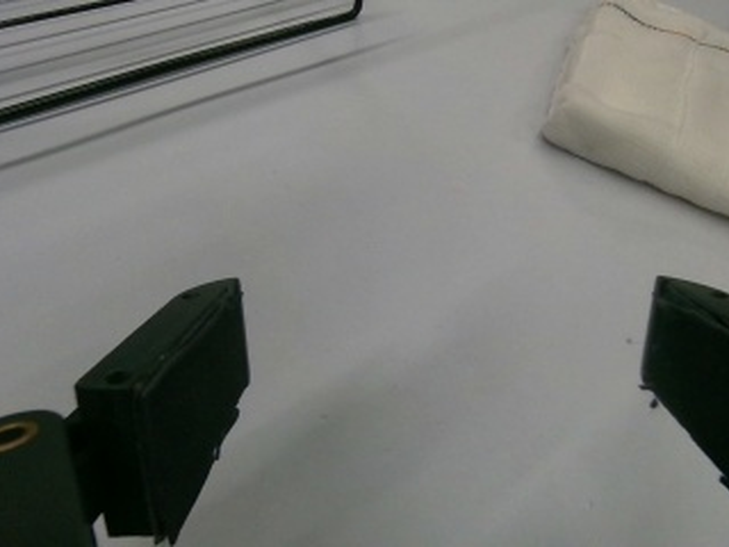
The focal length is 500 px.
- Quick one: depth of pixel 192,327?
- about 7.8 centimetres
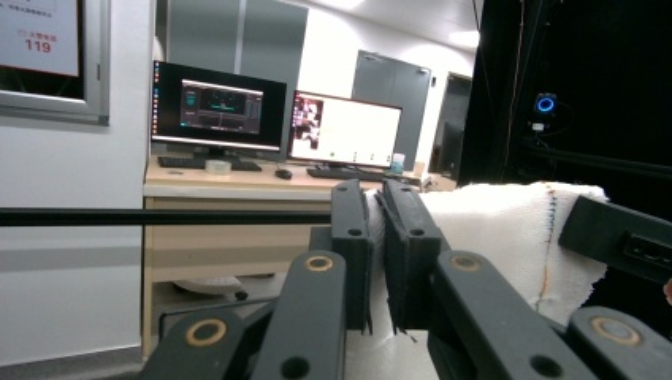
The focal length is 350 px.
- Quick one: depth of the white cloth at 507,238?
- about 14.0 centimetres
